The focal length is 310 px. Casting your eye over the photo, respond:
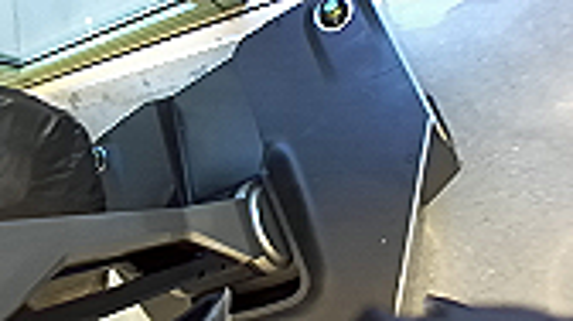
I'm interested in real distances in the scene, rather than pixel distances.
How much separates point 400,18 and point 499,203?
0.424m

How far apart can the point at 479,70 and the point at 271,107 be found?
0.434 meters

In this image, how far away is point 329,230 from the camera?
403 millimetres

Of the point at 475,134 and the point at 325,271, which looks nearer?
the point at 325,271

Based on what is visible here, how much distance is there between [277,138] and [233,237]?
0.165 m

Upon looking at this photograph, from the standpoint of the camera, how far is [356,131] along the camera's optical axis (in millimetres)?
407

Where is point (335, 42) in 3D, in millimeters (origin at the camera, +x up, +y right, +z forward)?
(164, 69, 428)

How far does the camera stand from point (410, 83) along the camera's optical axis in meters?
0.383

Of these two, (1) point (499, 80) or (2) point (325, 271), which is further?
(1) point (499, 80)

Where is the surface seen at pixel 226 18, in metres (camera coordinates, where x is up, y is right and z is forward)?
(0.357, -0.148, 0.775)

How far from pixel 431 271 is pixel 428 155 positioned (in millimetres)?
382

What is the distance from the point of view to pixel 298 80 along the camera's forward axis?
0.450m

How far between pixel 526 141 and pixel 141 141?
2.374 feet

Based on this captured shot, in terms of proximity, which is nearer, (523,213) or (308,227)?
(308,227)

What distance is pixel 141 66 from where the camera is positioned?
892mm

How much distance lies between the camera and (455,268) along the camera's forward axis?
2.068ft

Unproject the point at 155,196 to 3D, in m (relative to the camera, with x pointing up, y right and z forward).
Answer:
(-0.064, -0.237, 0.560)

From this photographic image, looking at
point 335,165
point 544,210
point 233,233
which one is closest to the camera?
point 233,233

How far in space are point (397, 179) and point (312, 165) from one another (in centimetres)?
11.2

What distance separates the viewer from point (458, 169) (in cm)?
42.3

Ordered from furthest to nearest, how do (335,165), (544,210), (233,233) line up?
(544,210) > (335,165) > (233,233)

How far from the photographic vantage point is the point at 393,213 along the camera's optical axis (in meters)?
0.376

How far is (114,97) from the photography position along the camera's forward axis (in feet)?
3.093
